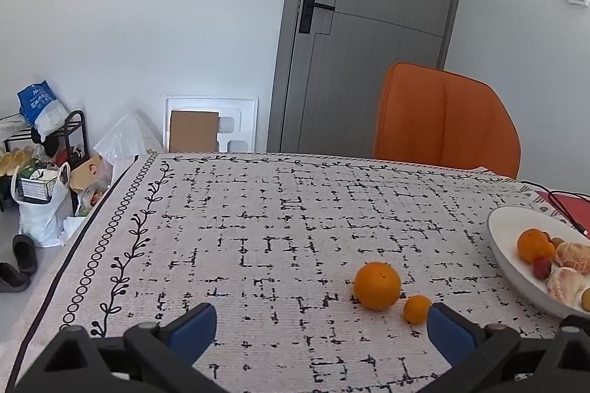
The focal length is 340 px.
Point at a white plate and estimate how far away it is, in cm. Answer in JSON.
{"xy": [506, 222], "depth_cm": 38.4}
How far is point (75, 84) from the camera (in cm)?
129.4
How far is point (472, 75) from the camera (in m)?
1.422
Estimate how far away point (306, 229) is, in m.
0.352
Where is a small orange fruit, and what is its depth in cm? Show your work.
Location: (417, 307)
Edges: (411, 324), (421, 294)
Span in pixels = √((421 - 411)² + (324 - 294)²) = 32 px
Actual span ≈ 2.5 cm
Distance = focal length · actual span / span in pixels = 340 · 2.5 / 32 = 26.6 cm
